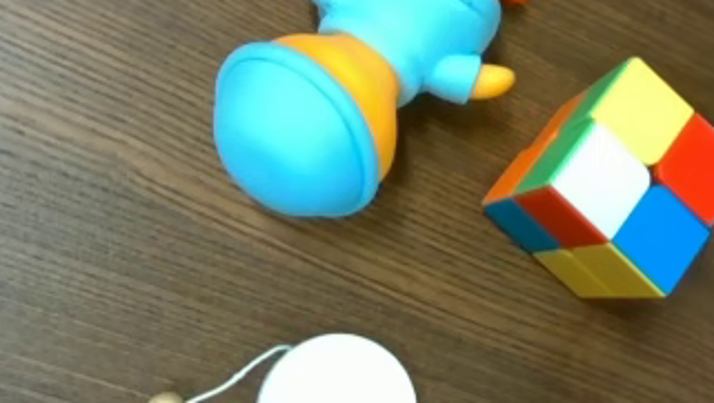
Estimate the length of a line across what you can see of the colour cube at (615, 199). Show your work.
Actual span ≈ 6.6 cm
Endpoints: (551, 271), (694, 112)
Span in the image = √((694 − 551)² + (271 − 112)²) = 214 px
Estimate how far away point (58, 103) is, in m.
0.213
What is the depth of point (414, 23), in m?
0.201
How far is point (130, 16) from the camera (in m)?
0.219
